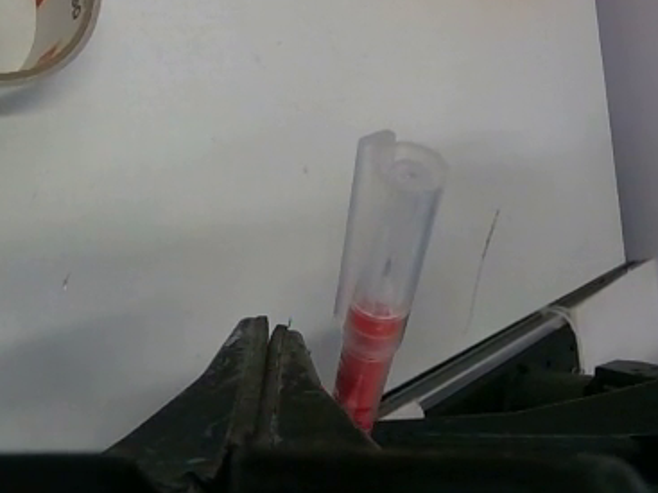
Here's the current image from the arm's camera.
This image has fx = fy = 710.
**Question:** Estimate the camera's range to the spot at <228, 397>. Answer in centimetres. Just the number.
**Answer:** 10.0

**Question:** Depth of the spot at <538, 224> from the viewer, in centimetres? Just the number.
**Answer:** 55.6

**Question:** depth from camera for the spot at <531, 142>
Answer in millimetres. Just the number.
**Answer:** 554

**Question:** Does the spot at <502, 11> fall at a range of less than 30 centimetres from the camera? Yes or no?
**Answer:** no

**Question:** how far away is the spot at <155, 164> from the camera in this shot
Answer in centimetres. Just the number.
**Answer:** 31.0

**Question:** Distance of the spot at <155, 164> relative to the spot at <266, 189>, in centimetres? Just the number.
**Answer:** 6.5

